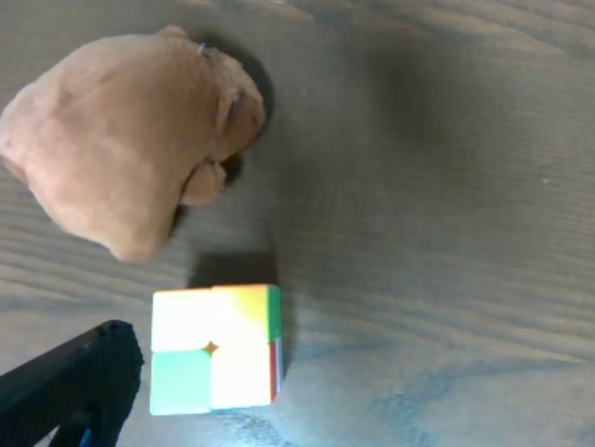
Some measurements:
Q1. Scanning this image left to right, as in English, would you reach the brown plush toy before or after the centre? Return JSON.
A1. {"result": "before"}

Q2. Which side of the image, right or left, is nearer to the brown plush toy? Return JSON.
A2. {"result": "left"}

